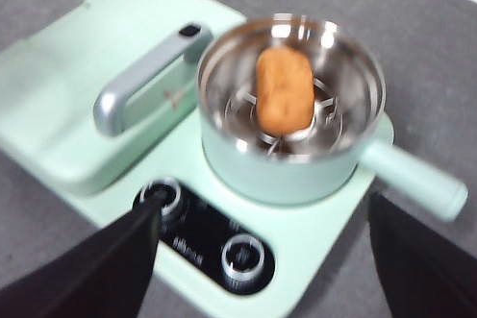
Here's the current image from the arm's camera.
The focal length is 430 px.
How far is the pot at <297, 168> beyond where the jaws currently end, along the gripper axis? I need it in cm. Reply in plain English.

The fingertips would draw level with the pot at <297, 168> after a forward move of 17.7 centimeters.

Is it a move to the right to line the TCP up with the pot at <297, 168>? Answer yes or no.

Yes

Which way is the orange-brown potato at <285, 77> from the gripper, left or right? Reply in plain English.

Measured against the claw, the orange-brown potato at <285, 77> lies right.

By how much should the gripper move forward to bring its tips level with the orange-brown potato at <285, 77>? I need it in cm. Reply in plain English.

The orange-brown potato at <285, 77> lies ahead of the gripper tips, along the gripper axis, by 24.1 centimeters.

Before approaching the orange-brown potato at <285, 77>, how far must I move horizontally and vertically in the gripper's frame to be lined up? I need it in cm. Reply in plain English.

In the gripper frame, pointing the fingers straight at the orange-brown potato at <285, 77> calls for a shift of 1.8 centimeters right and 3.7 centimeters down.

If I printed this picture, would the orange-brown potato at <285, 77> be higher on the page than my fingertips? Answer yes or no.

Yes.

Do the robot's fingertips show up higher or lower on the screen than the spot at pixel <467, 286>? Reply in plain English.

The robot's fingertips are higher in the image.

